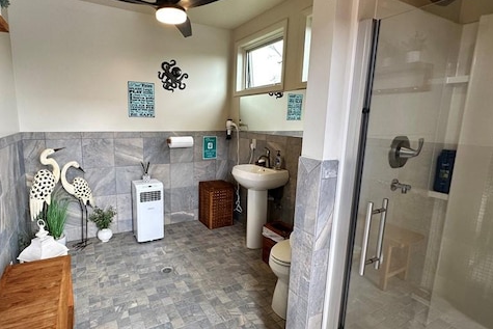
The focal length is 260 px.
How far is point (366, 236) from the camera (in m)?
1.246
